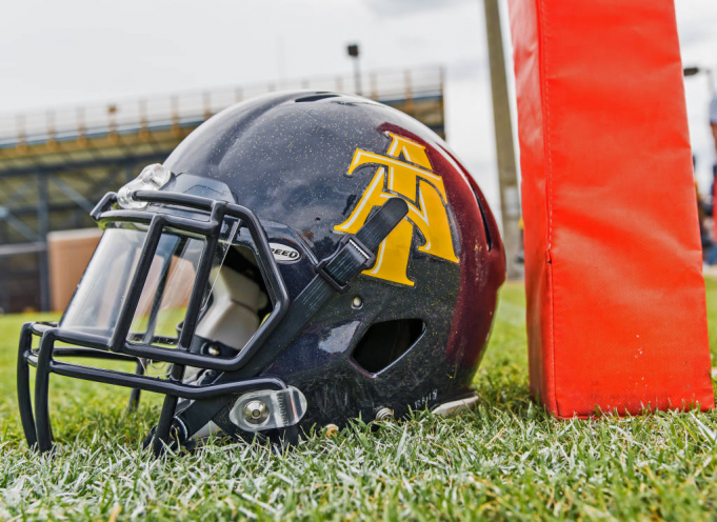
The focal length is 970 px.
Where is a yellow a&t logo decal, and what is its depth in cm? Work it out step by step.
Pixel: (417, 199)
Edges: (393, 134), (413, 284)
Span in pixels = sqrt((413 - 393)^2 + (284 - 134)^2) = 151 px
True span: about 10.2 cm
Distance from the camera = focal length * true span / span in pixels = 970 * 10.2 / 151 = 65.5 cm
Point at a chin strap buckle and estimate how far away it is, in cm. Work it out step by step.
Pixel: (344, 257)
Edges: (325, 281), (365, 245)
Span in pixels = sqrt((365 - 325)^2 + (281 - 245)^2) = 54 px
True span: about 3.4 cm
Distance from the camera = focal length * true span / span in pixels = 970 * 3.4 / 54 = 61.1 cm
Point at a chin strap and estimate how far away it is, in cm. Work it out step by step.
Pixel: (301, 312)
Edges: (185, 438), (402, 200)
Span in pixels = sqrt((402 - 185)^2 + (438 - 200)^2) = 322 px
True span: about 20.5 cm
Distance from the camera = focal length * true span / span in pixels = 970 * 20.5 / 322 = 61.8 cm
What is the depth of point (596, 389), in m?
0.658
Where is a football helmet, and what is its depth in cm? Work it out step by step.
Pixel: (283, 277)
Edges: (22, 348), (490, 218)
Span in pixels = sqrt((490 - 22)^2 + (348 - 218)^2) = 486 px
True span: about 32.0 cm
Distance from the camera = focal length * true span / span in pixels = 970 * 32.0 / 486 = 63.9 cm
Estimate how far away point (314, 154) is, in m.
0.643
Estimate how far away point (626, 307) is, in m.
0.650
